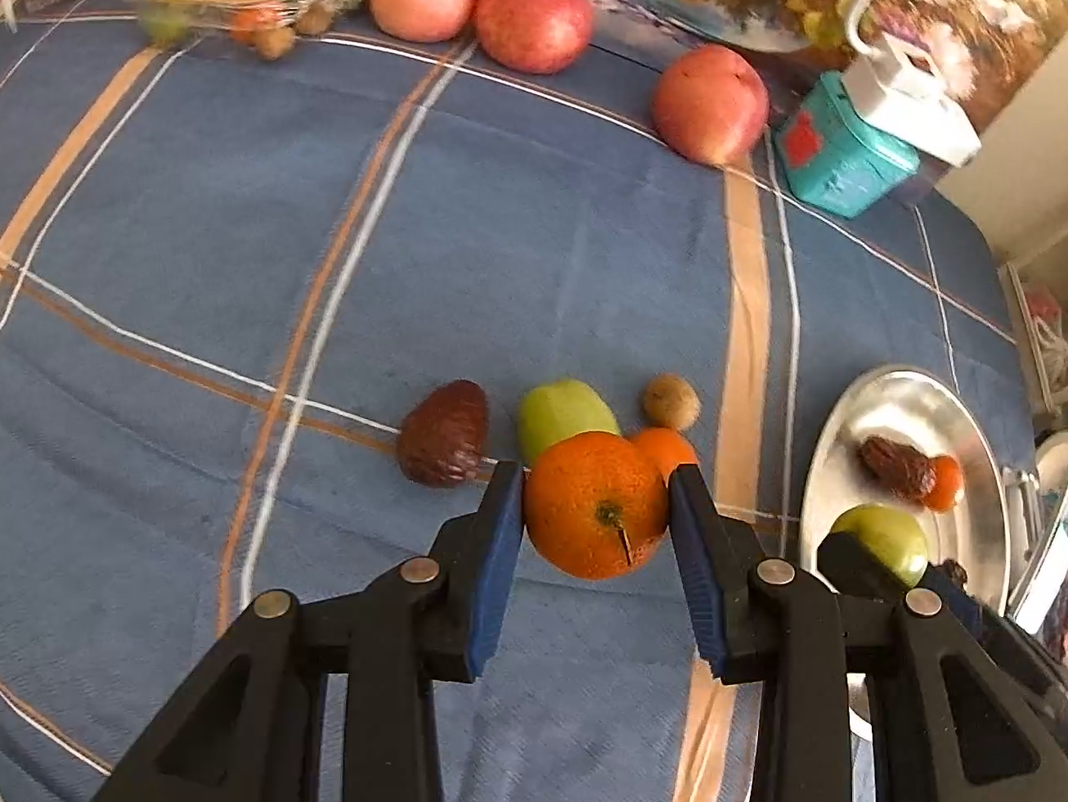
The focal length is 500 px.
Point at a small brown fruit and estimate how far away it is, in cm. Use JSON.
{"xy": [443, 433], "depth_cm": 17.2}
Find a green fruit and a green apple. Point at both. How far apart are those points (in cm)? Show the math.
Green fruit: at (557, 411), depth ≈ 18.5 cm
Green apple: at (889, 533), depth ≈ 12.8 cm
Difference in the image plane ≈ 11.1 cm
Depth difference = 18.5 − 12.8 = 5.7 cm
Straight-line distance = √(difference in the image plane² + depth difference²) = √(11.1² + 5.7²) = 12.5 cm
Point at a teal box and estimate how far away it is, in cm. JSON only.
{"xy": [843, 164], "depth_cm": 30.3}
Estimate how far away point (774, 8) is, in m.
0.29
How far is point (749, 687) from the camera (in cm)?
19.2
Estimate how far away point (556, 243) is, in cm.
24.7
